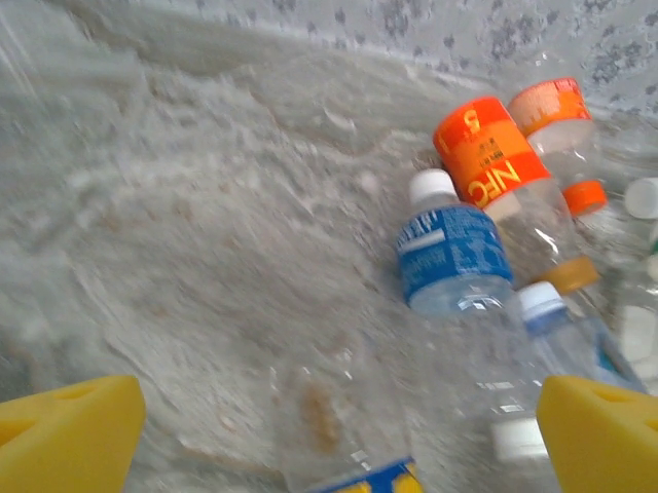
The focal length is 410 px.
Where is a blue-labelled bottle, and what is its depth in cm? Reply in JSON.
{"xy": [483, 380], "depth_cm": 23.1}
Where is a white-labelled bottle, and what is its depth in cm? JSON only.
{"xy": [547, 107], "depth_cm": 33.1}
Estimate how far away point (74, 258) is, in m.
0.247
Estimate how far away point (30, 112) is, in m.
0.300
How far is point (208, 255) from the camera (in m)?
0.263
